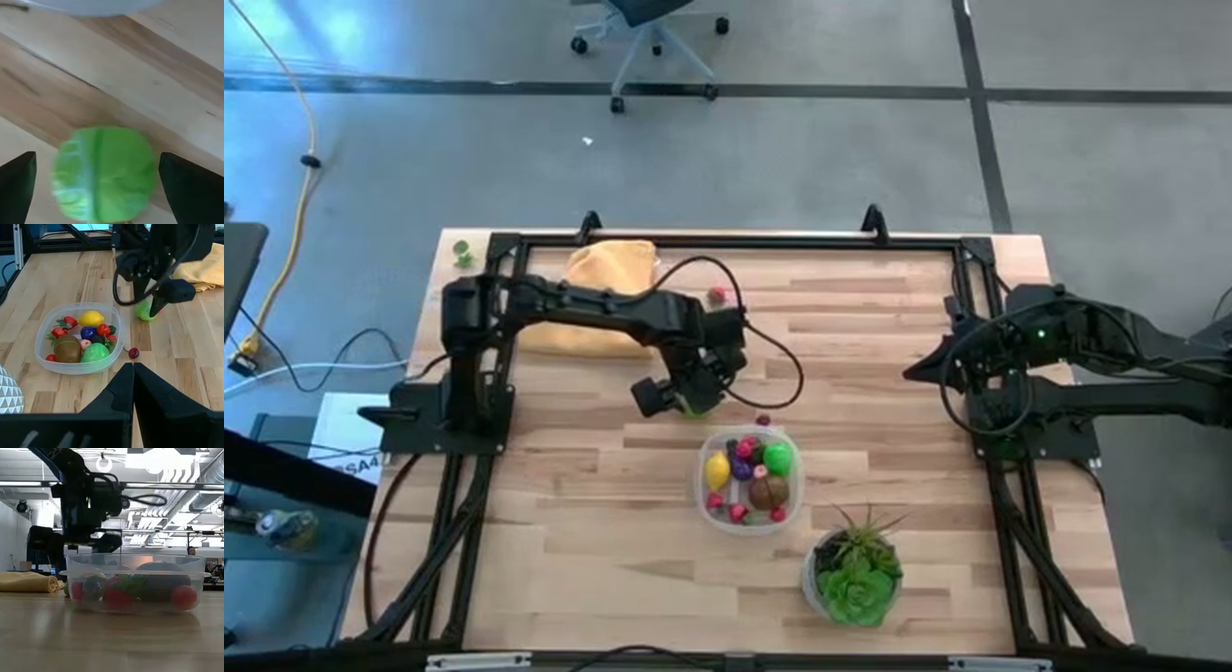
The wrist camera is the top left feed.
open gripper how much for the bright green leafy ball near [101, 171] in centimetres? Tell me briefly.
That'd be about 5.0 cm.
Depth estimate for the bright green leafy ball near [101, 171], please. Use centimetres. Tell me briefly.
Estimated at 9.9 cm.
